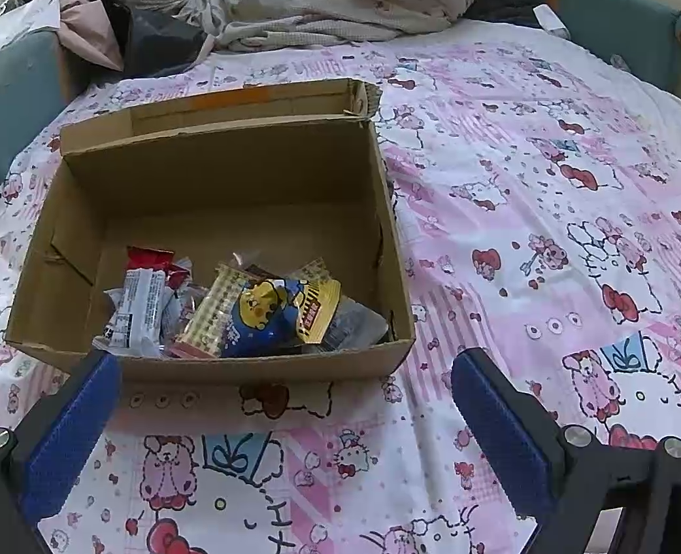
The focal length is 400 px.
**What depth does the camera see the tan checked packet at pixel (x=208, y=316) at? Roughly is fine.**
12 inches

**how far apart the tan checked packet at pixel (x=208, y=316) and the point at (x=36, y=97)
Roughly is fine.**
28 inches

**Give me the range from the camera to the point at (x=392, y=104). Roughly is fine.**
23 inches

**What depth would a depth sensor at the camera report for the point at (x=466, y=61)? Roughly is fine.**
29 inches

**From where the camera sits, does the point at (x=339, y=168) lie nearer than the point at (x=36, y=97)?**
Yes

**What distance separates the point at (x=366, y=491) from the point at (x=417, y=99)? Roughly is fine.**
22 inches

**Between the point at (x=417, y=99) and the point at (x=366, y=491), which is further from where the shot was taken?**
The point at (x=417, y=99)

